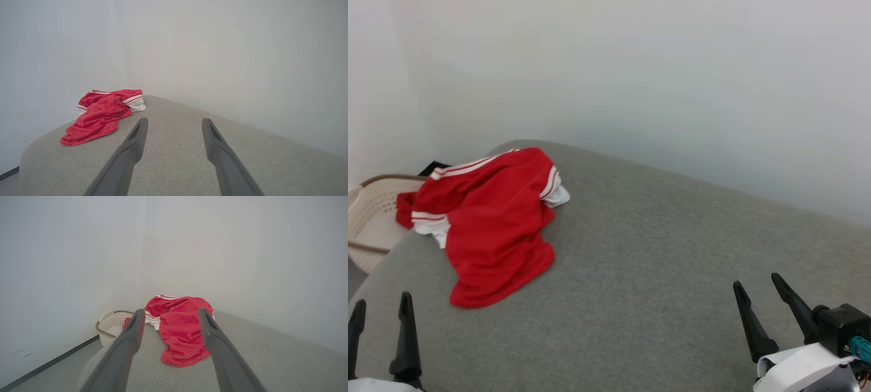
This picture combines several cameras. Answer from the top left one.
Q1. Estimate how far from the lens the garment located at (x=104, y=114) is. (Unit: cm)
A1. Approximately 40.4 cm.

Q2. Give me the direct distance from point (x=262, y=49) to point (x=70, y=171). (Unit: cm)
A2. About 65.1 cm apart.

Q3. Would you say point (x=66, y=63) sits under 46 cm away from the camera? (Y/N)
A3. N

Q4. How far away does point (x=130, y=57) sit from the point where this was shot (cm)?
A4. 89.6 cm from the camera.

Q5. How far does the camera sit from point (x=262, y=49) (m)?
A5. I'd estimate 0.474 m.

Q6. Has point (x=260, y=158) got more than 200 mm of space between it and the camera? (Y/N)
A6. Y

